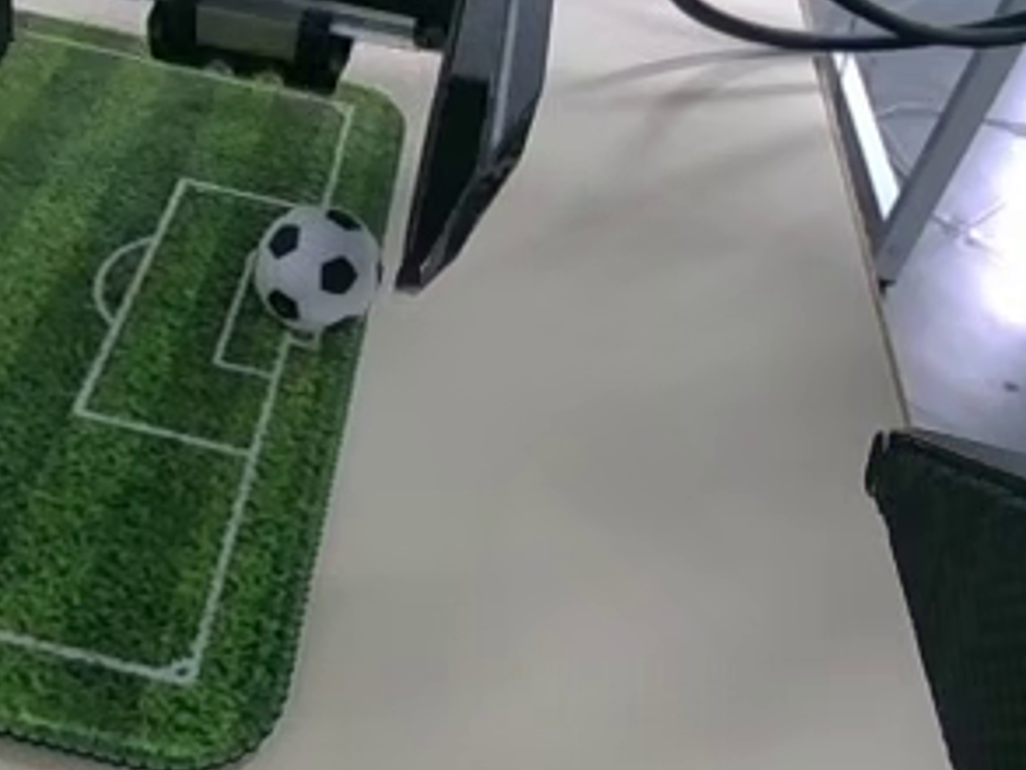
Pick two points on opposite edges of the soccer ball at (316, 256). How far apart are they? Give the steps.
Physical size ≈ 2.5 cm
Edges: (316, 204), (316, 334)
Size in pixels = 334 − 204 = 130 px
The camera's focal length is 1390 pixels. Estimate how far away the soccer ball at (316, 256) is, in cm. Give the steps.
Depth = focal length × physical size / size in pixels = 1390 × 2.5 / 130 = 26.7 cm
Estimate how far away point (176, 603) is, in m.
0.198
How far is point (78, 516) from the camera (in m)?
0.207
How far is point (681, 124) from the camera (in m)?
0.348
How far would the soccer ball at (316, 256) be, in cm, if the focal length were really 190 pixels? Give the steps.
Depth = focal length × physical size / size in pixels = 190 × 2.5 / 130 = 3.7 cm
